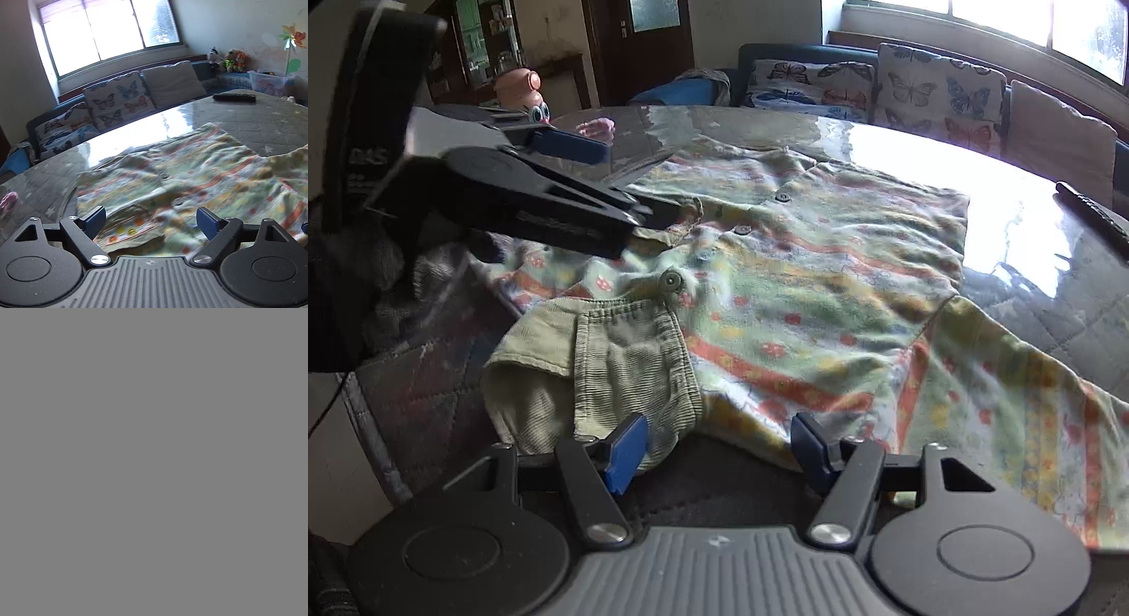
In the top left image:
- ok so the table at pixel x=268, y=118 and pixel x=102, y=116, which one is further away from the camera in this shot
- Pixel x=102, y=116
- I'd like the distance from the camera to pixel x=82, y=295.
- 36mm
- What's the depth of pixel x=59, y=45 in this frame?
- 1955mm
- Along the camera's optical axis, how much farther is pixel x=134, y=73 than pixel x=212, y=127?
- 1284mm
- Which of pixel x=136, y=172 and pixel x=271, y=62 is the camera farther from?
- Pixel x=271, y=62
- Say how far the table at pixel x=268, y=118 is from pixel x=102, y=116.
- 1510mm
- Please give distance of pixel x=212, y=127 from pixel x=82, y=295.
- 393mm
